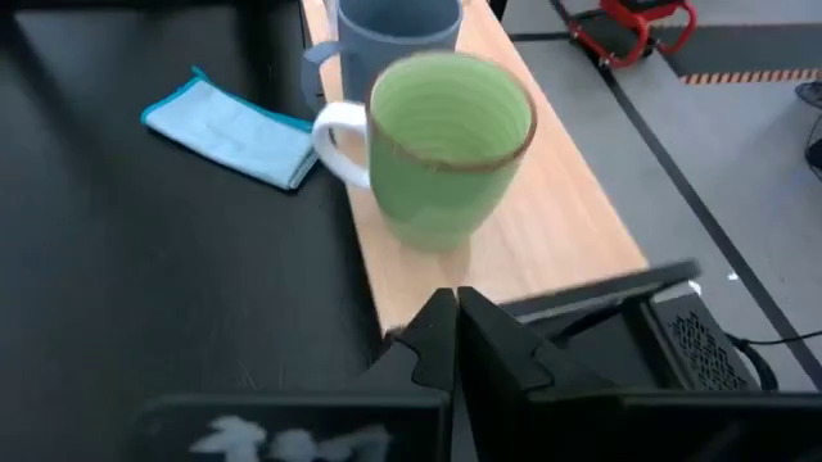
Width-wise, the green mug @ (443,121) comes in at 9.9 cm.
Comparing how far the green mug @ (443,121) and the light blue cloth @ (254,140) are from the camera, the nearer is the green mug.
Going straight from the green mug @ (443,121) to the light blue cloth @ (254,140) covers 32.6 cm.
